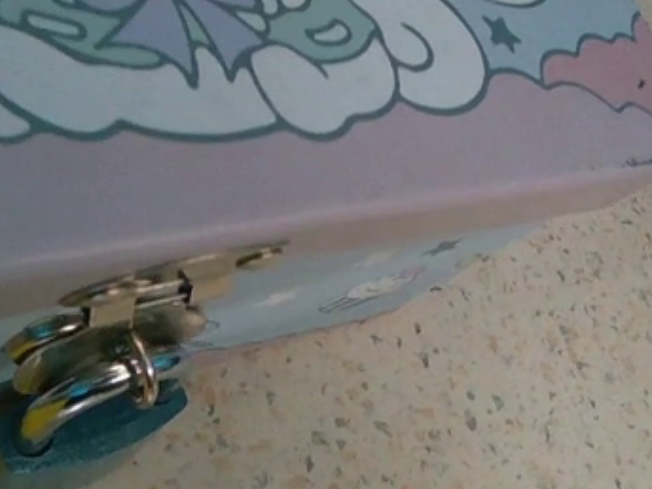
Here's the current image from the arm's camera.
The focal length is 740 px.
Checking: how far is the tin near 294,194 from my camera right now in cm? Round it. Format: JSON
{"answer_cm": 7}
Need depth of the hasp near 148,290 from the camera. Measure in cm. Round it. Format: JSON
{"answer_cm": 7}
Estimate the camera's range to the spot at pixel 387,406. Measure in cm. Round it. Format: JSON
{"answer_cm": 15}
